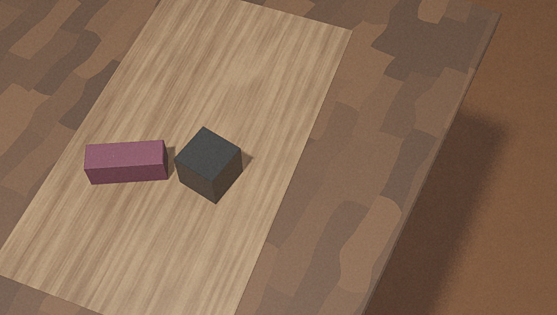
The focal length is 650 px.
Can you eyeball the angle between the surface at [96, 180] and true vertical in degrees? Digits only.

0

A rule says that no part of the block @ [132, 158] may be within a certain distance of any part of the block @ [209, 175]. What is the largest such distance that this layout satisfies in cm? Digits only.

1.1

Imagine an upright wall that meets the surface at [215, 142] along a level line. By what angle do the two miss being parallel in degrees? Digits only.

90

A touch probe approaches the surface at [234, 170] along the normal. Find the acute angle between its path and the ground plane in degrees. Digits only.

0

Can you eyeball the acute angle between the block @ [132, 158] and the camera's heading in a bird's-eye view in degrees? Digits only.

86

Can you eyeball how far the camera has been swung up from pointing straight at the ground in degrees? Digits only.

32

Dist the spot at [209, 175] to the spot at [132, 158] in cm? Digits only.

7.8

